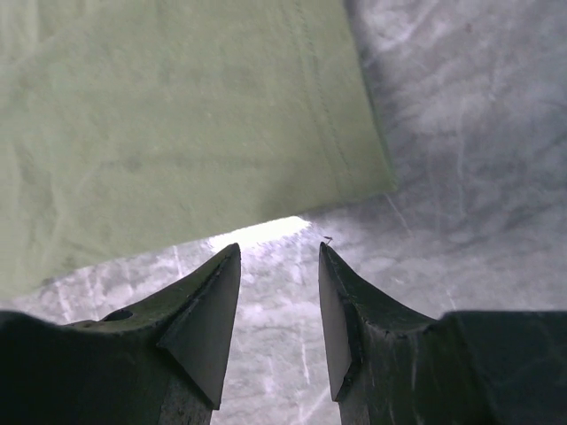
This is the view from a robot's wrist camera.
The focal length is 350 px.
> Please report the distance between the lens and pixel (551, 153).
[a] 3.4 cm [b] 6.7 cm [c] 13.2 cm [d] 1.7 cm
c
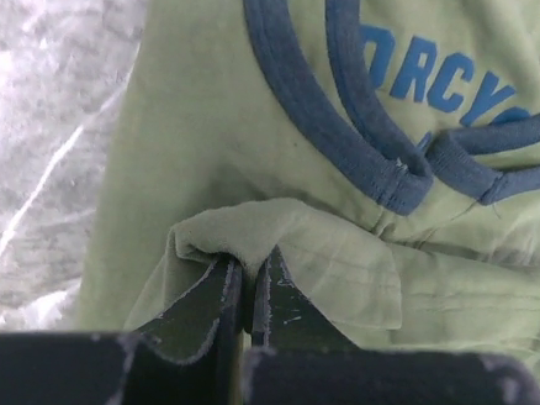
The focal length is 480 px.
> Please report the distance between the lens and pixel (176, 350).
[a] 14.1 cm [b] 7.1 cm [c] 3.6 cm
b
